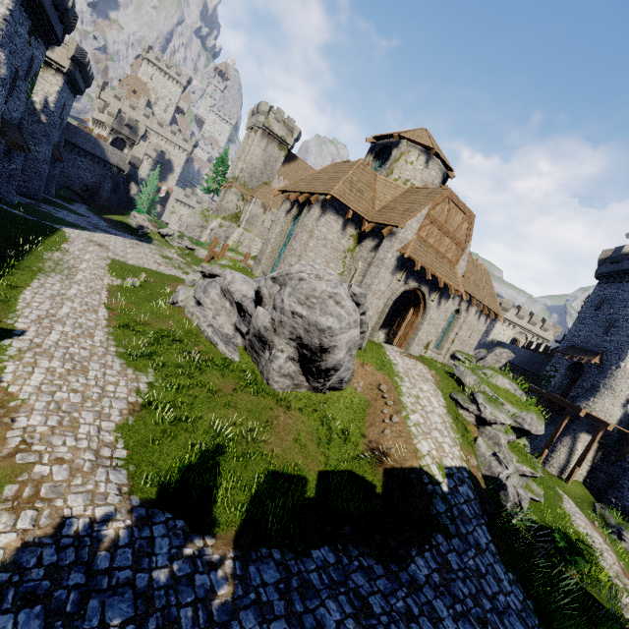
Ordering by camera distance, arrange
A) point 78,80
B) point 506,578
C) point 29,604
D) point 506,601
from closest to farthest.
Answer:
point 29,604 → point 506,601 → point 506,578 → point 78,80

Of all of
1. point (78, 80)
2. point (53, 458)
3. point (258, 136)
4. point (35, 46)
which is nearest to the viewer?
point (53, 458)

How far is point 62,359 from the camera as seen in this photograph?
32.9 feet

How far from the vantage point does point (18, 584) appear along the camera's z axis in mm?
4605

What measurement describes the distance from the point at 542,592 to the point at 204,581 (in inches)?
371

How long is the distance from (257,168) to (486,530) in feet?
188

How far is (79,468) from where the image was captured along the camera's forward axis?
677 cm

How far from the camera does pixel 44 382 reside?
8.78 metres

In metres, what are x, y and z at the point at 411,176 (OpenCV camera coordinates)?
(6.08, -8.67, 19.75)

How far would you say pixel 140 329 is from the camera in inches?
530

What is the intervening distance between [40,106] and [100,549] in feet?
155

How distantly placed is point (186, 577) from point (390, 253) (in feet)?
48.1

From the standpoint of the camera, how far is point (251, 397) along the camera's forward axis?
41.4ft

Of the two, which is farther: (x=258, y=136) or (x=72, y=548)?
(x=258, y=136)

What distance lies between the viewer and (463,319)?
27.1 m

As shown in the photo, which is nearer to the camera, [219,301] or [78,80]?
[219,301]

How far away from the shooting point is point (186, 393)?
444 inches

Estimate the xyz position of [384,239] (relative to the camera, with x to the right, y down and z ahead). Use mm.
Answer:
(3784, -4049, 16938)

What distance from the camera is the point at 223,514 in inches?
295

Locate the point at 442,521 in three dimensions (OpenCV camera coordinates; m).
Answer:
(3.74, 6.03, 9.17)

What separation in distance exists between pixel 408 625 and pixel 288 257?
15590mm

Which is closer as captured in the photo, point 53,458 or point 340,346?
point 53,458

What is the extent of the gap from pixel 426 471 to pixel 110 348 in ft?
40.2
